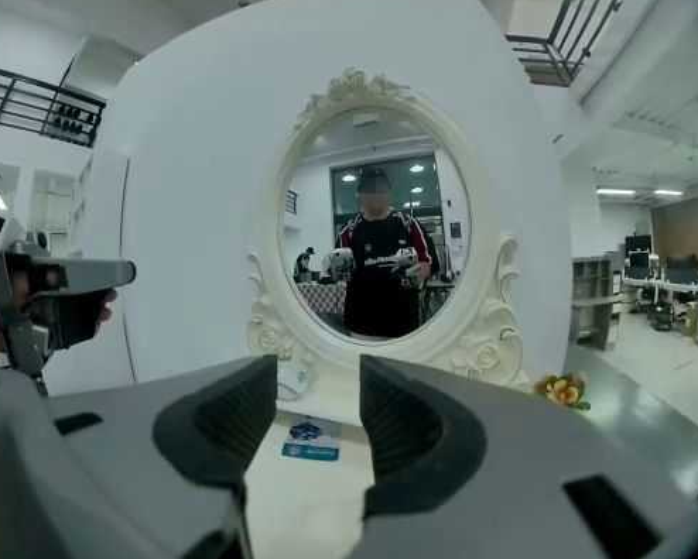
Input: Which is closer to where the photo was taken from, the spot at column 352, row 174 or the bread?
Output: Not visible
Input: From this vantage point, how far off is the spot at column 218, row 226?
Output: Around 58.8 centimeters
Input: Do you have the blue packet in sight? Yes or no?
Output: Yes
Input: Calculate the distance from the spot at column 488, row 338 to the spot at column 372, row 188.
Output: Around 41.1 centimeters
